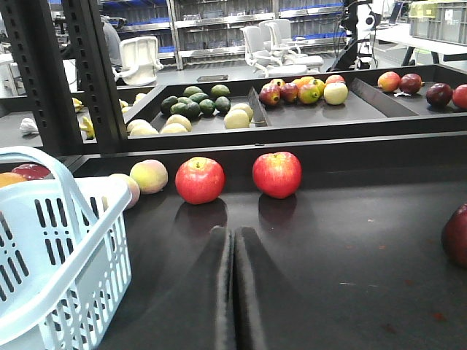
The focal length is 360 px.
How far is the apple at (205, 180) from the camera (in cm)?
71.3
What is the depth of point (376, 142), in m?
0.79
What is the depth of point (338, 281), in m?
0.50
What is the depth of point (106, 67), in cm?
83.8
